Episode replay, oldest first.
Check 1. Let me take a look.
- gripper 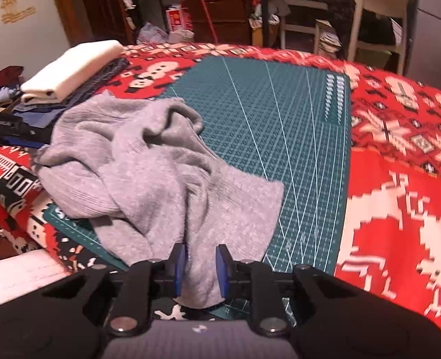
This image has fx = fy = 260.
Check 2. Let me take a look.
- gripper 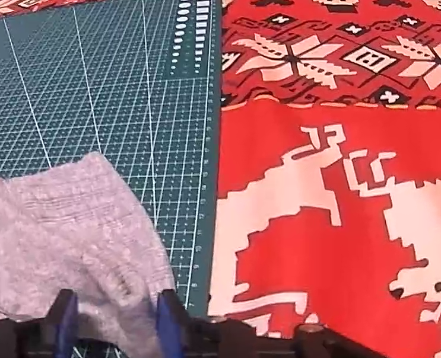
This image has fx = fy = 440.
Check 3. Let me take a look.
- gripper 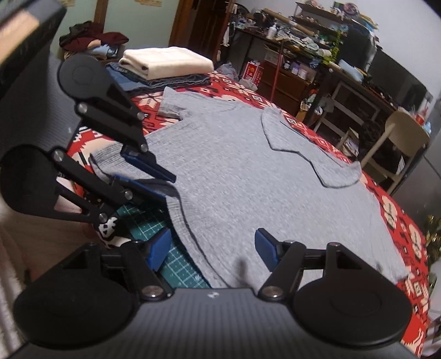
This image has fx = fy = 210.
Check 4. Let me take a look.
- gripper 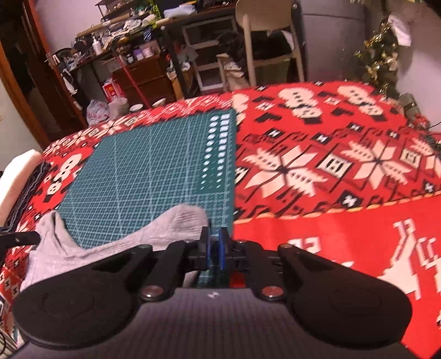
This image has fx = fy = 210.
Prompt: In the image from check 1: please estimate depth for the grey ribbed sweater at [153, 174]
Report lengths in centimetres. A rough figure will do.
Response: approx. 22 cm

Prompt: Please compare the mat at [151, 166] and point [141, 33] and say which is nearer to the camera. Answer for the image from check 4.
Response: the mat at [151, 166]

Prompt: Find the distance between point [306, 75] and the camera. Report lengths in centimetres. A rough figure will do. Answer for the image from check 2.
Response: approx. 31 cm

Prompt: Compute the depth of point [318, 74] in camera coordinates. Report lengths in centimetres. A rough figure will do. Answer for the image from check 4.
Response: approx. 119 cm

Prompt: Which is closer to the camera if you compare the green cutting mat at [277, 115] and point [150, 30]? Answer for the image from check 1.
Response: the green cutting mat at [277, 115]

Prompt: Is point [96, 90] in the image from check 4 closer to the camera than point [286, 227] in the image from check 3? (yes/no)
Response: no

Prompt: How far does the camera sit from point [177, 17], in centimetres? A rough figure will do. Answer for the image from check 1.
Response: approx. 181 cm

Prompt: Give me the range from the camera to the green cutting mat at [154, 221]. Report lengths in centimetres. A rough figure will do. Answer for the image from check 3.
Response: approx. 20 cm

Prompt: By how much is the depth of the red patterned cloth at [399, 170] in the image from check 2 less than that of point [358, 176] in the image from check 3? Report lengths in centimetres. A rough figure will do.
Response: 14 cm

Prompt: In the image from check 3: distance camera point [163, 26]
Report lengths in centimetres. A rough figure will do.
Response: approx. 138 cm

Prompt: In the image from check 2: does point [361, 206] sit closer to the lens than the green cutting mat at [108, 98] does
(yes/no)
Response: yes

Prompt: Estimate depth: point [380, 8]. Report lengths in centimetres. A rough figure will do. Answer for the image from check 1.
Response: approx. 70 cm

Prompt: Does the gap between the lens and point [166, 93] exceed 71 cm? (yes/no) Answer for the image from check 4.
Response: yes

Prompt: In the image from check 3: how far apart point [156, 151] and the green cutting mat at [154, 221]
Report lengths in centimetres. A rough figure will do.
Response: approx. 11 cm

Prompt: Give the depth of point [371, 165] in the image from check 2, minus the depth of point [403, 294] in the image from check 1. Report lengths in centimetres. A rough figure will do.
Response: 9 cm

